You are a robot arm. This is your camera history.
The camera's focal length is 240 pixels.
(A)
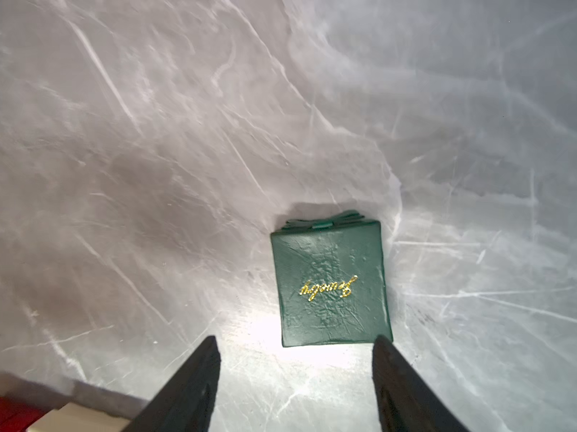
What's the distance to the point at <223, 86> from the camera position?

21.7 cm

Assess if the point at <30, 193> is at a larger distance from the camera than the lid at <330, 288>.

yep

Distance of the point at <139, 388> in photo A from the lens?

23.9 cm

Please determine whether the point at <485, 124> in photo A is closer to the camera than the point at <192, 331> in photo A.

yep

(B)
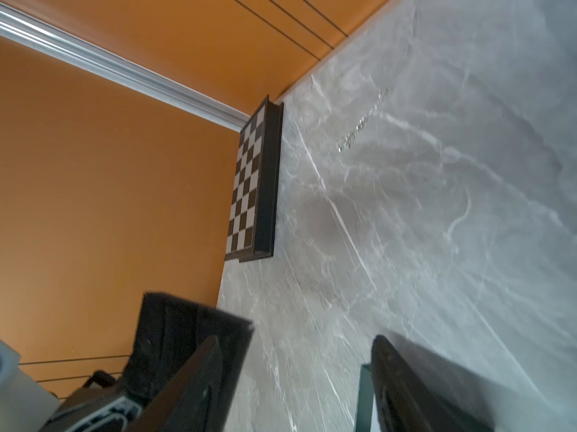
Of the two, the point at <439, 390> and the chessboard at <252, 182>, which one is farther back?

the chessboard at <252, 182>

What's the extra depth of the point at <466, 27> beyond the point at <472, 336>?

4.2 cm

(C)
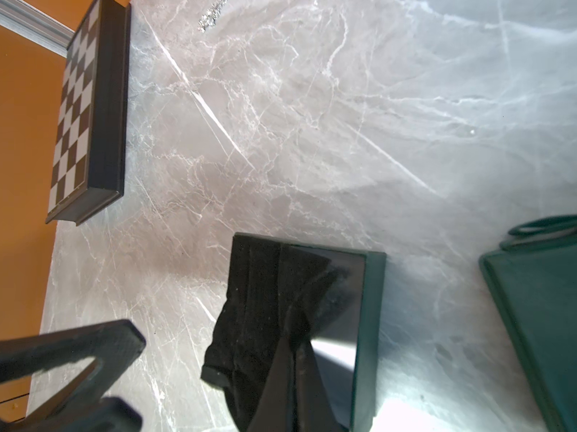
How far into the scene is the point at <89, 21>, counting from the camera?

38.4 cm

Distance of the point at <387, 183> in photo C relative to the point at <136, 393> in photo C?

29.6 cm

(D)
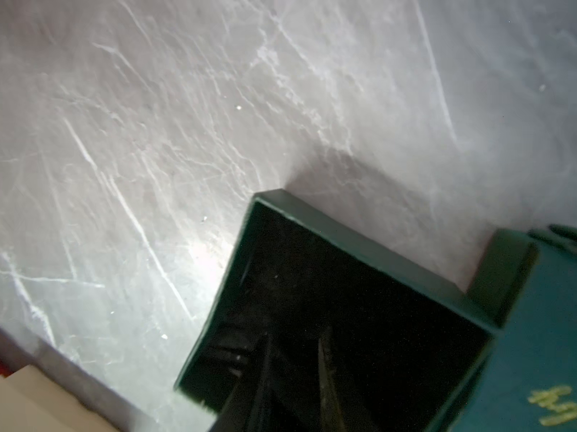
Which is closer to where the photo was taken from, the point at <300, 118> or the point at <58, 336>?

the point at <300, 118>

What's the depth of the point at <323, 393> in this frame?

8.4 cm

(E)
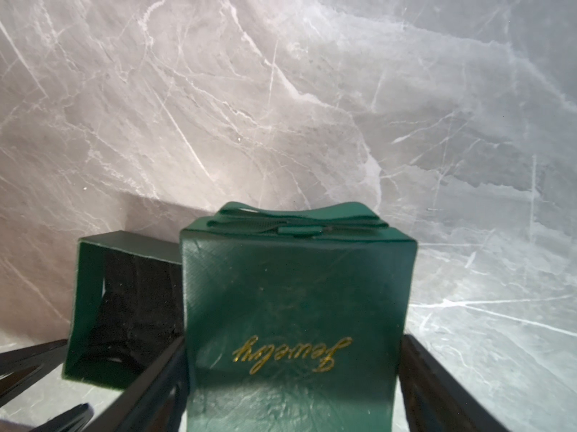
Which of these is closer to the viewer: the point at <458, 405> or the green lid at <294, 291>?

the point at <458, 405>

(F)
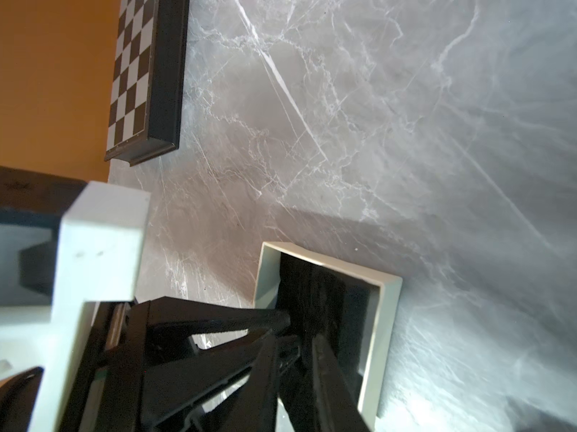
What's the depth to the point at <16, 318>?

7.0 cm

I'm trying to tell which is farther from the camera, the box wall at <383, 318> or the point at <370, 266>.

the point at <370, 266>

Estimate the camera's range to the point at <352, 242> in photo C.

14.0 cm

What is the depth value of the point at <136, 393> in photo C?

24.7 cm

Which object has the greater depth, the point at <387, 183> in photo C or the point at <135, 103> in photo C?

the point at <135, 103> in photo C

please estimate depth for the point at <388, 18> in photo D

9.1 cm

